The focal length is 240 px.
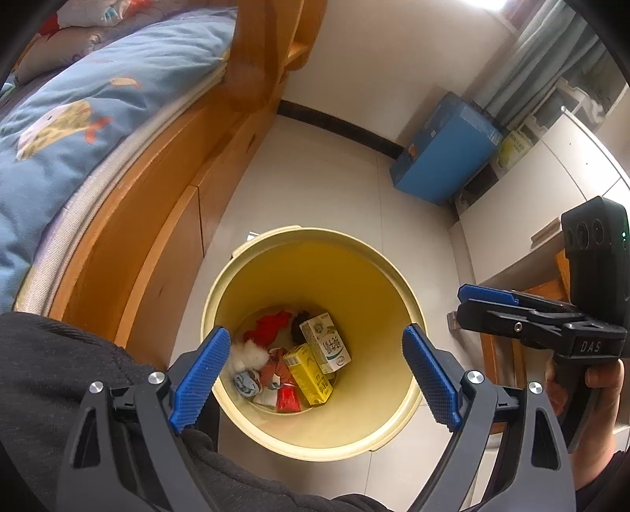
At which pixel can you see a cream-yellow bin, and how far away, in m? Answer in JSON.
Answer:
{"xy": [252, 268], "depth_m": 0.303}

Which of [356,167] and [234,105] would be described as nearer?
[234,105]

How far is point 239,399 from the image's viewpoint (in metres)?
0.37

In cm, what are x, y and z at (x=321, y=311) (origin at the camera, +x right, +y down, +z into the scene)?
(1.3, 10.1, 49.9)

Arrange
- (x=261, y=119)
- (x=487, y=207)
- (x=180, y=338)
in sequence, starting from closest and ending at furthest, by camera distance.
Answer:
(x=180, y=338) < (x=261, y=119) < (x=487, y=207)

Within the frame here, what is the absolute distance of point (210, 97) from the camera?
0.29 metres

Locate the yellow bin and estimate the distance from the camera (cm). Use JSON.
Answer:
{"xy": [390, 284], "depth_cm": 33.8}

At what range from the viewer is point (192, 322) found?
0.45m

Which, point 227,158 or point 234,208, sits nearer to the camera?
point 227,158

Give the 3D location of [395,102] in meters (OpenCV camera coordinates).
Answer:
(0.330, -0.664, 0.797)

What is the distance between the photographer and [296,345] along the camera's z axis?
1.598 ft

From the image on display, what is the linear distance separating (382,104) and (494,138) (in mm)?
473

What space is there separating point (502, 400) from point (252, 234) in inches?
23.85

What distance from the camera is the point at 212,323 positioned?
0.23 meters

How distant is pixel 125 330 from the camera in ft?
0.68

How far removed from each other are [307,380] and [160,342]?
0.28 metres

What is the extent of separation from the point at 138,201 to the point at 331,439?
1.159 feet

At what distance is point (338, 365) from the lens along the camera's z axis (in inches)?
17.09

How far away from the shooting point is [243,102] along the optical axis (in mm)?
363
